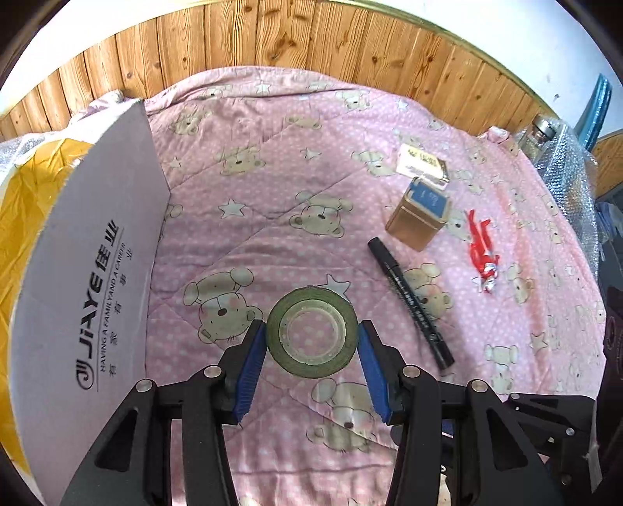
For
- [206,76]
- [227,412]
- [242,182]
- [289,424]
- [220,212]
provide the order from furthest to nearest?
[206,76] > [242,182] > [220,212] > [289,424] > [227,412]

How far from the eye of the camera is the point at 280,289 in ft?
0.63

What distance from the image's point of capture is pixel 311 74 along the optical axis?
0.33 meters

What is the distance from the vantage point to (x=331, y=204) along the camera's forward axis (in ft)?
0.80

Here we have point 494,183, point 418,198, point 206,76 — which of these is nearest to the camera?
point 418,198

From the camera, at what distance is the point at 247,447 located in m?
0.13

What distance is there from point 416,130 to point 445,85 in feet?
0.54

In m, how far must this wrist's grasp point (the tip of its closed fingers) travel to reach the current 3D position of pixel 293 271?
0.08

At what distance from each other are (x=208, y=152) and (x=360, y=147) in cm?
20.9

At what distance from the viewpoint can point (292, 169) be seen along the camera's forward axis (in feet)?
0.87

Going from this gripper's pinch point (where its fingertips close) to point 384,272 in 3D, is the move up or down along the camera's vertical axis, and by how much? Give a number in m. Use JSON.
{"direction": "up", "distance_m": 0.027}

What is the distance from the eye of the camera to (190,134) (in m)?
0.27

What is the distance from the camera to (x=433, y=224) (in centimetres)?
19.8

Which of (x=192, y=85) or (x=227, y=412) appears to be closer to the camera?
(x=227, y=412)

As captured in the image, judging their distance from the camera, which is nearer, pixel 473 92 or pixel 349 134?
pixel 349 134

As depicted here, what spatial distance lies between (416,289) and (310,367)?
0.14 meters

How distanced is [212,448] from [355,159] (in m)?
0.32

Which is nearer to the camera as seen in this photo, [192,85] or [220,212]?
[220,212]

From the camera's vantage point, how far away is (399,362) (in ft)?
0.28

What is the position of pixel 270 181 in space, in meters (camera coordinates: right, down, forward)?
(-0.046, -0.091, 0.252)

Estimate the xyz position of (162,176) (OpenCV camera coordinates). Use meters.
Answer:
(-0.150, -0.089, 0.196)

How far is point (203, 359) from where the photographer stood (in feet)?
0.51

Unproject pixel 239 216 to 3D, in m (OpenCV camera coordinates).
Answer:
(-0.070, -0.046, 0.222)

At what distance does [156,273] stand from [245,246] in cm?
8.8

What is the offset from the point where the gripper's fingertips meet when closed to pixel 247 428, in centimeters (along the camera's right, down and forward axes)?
(-4.5, 8.1, 0.4)

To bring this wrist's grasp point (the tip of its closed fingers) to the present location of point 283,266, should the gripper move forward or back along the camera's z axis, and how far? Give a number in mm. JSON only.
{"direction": "forward", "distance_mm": 72}

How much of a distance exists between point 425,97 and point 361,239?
0.42 m
